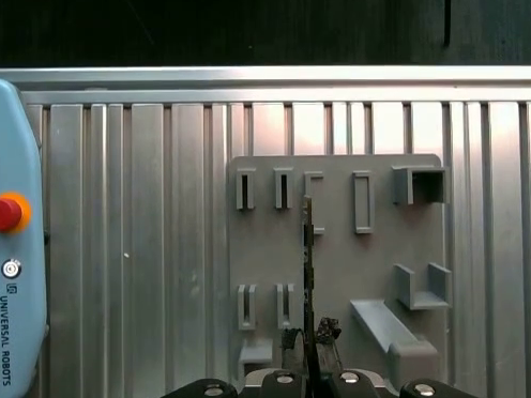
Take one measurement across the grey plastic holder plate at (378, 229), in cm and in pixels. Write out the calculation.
Actual size ≈ 20.0 cm
Edge pixels: (230, 272), (444, 269)
Size in the image = √((444 - 230)² + (272 - 269)²) = 214 px
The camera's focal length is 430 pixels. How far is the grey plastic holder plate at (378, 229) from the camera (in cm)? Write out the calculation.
Depth = focal length × actual size / size in the image = 430 × 20.0 / 214 = 40.2 cm
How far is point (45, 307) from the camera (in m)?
0.382
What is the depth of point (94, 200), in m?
0.412
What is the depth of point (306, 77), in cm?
42.1
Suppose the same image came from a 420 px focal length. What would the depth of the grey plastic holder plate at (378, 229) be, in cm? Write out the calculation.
Depth = focal length × actual size / size in the image = 420 × 20.0 / 214 = 39.3 cm
